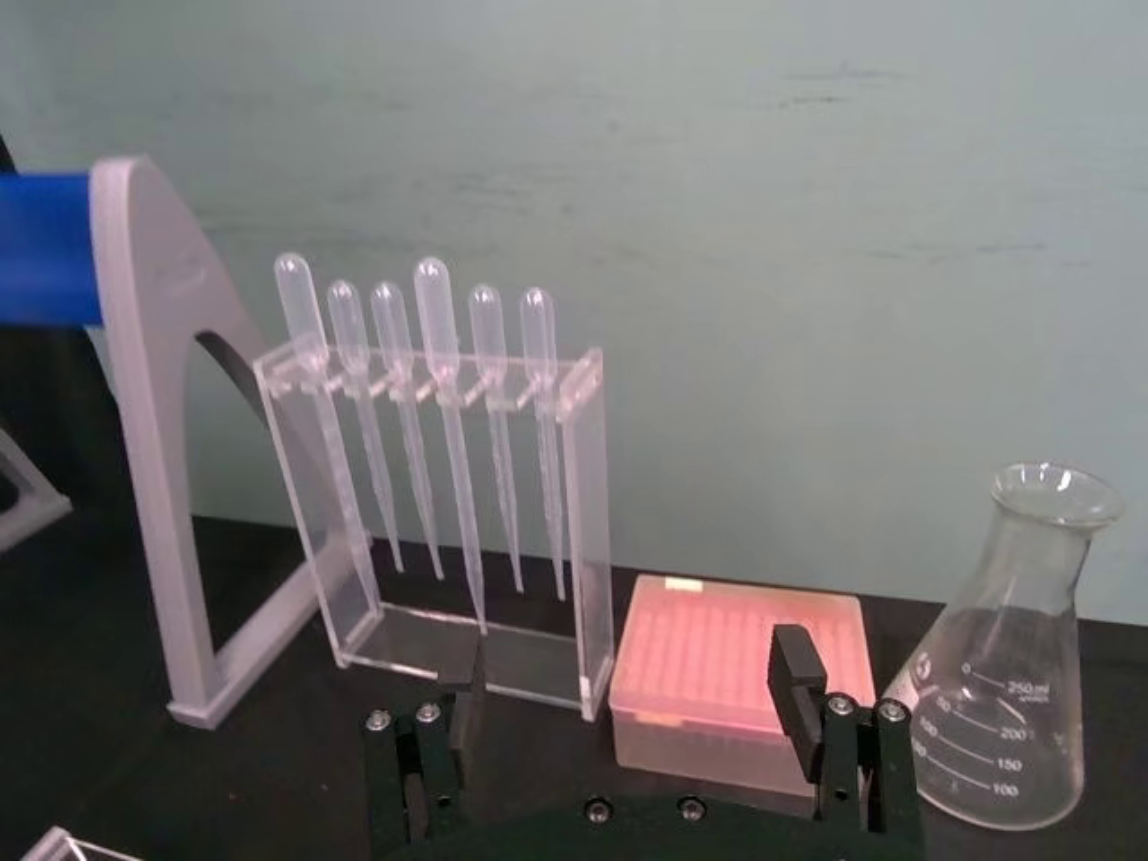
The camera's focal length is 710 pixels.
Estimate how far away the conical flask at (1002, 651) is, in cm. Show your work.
Real size ≈ 15.6 cm
Edges: (980, 826), (1027, 463)
Size in the image = √((1027 - 980)² + (826 - 463)²) = 366 px
Depth = focal length × real size / size in the image = 710 × 15.6 / 366 = 30.3 cm
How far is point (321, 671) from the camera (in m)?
0.403
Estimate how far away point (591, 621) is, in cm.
34.8
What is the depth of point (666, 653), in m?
0.335
